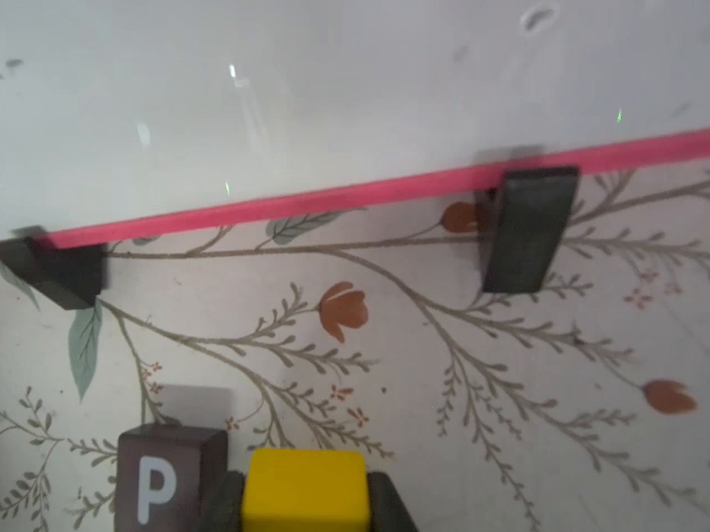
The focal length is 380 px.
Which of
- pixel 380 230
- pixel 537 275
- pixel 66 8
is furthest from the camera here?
pixel 380 230

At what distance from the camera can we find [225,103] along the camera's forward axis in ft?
0.259

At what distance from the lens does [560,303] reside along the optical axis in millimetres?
107

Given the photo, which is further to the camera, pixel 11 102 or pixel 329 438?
pixel 329 438

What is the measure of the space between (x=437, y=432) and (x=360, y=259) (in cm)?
5.1

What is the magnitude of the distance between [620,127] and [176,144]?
0.311 ft

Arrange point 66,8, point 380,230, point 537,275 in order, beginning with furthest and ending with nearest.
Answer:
point 380,230 > point 537,275 > point 66,8

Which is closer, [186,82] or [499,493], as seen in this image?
[186,82]

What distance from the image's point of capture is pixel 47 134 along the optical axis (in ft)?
0.272

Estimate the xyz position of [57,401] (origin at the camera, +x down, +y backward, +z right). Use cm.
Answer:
(4.8, -12.7, -11.4)

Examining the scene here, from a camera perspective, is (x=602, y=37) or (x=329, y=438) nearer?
(x=602, y=37)

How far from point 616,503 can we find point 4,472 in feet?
0.669

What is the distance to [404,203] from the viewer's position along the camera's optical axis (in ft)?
0.382

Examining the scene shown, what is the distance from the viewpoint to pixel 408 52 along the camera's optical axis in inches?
2.87

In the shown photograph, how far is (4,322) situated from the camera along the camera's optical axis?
13.6cm

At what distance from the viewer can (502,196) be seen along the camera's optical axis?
0.081 meters

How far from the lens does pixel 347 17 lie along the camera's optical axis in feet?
0.224

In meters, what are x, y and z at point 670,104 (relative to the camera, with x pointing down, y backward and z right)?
(-0.028, -0.082, 0.059)

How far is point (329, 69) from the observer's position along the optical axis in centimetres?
7.5

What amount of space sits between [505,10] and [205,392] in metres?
0.119

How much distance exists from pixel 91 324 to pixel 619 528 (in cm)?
17.0

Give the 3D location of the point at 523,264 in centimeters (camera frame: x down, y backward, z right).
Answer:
(0.0, -9.1, 3.7)
